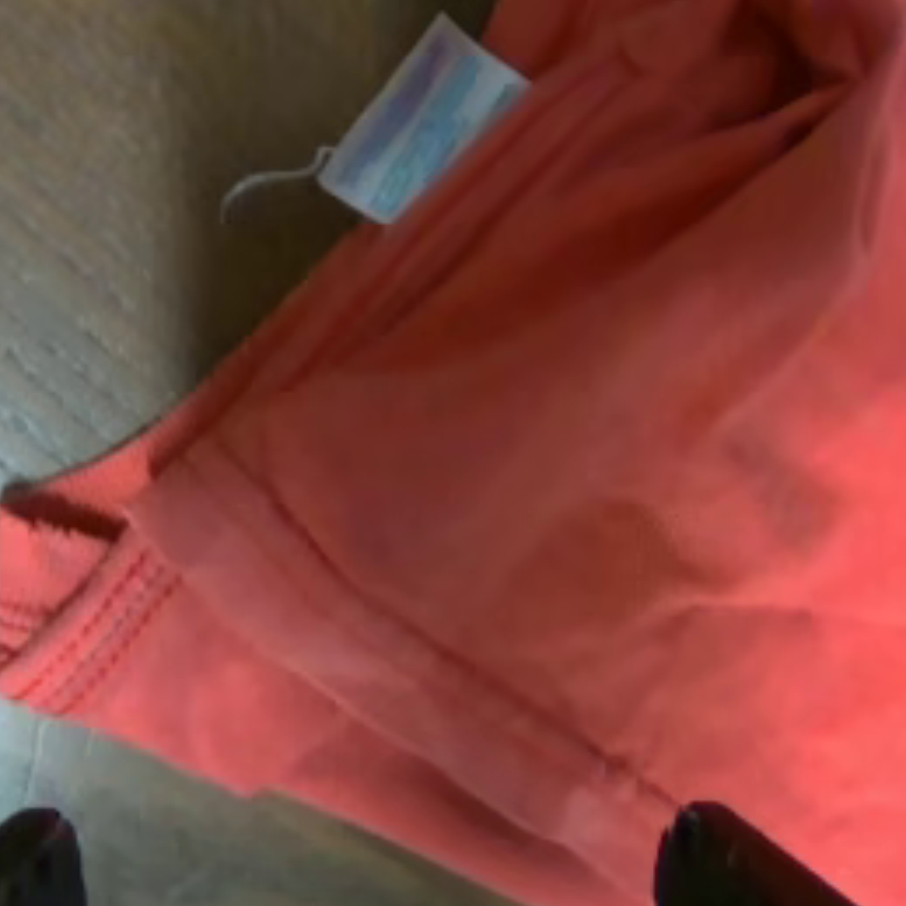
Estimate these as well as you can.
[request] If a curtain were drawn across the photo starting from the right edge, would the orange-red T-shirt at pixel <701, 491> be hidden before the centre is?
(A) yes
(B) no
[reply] A
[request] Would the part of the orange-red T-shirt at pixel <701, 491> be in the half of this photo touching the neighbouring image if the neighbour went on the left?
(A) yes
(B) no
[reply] B
